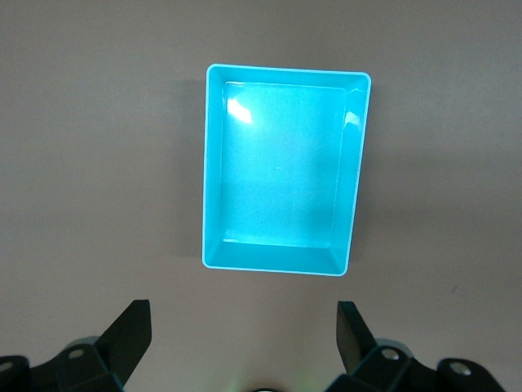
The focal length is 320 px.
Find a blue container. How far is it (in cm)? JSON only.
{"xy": [281, 171], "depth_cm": 59.2}
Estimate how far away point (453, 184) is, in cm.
59.2
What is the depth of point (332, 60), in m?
0.551
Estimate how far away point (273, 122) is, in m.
0.574
